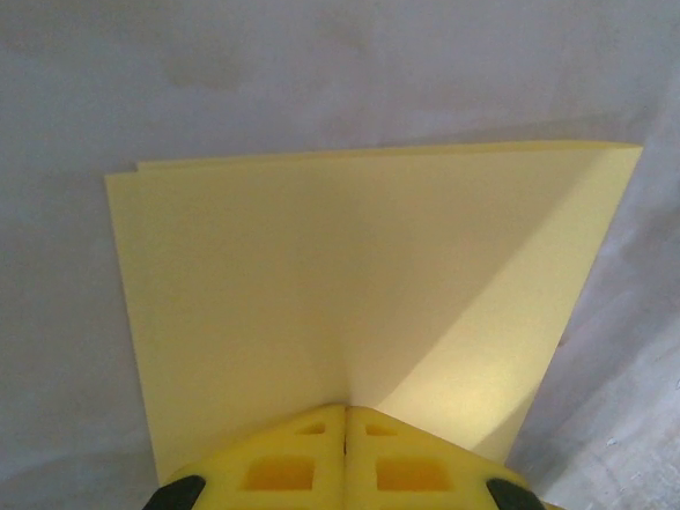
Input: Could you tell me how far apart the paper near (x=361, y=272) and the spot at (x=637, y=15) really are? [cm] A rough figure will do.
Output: 7
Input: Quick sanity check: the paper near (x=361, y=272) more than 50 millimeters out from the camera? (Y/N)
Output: Y
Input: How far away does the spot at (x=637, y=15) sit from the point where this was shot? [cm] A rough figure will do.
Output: 9
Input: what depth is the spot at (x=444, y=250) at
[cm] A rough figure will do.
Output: 8
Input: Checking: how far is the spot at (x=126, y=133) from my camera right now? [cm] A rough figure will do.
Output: 5
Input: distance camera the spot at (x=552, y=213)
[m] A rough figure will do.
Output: 0.10
